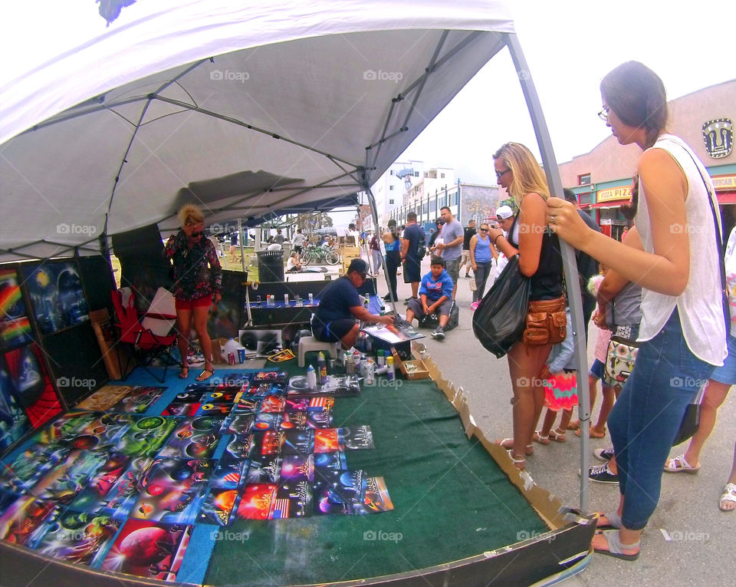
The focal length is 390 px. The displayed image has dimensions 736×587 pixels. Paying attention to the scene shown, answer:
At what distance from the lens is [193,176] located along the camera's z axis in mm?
5070

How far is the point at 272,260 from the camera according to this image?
757 centimetres

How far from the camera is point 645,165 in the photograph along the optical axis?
1451mm

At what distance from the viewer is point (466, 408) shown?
315 cm

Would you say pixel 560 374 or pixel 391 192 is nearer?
pixel 560 374

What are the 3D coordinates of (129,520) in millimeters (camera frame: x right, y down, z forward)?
(-1394, 1325, 2303)

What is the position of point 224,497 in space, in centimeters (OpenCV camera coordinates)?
(-90, 128, 248)

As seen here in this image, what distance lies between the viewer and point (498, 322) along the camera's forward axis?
7.56 ft

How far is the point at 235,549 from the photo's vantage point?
2.09 metres

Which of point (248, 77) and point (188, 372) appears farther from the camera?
point (188, 372)

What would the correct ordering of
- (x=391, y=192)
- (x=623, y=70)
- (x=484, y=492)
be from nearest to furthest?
(x=623, y=70) → (x=484, y=492) → (x=391, y=192)

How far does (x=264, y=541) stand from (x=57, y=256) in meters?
3.98

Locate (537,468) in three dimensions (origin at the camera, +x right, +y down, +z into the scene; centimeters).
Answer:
(120, 124, 279)

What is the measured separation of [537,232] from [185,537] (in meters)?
2.53

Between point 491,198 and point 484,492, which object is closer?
point 484,492

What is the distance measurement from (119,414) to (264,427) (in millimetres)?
1428

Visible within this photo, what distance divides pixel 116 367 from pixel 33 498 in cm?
216

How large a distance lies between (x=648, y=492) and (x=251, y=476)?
7.46 ft

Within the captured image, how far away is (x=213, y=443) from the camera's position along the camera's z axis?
3080 millimetres

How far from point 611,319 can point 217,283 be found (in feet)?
12.8

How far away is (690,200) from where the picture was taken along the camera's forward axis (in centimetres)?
141

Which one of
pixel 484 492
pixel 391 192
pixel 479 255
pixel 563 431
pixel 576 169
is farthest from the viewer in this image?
pixel 391 192

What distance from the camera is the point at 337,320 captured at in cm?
455
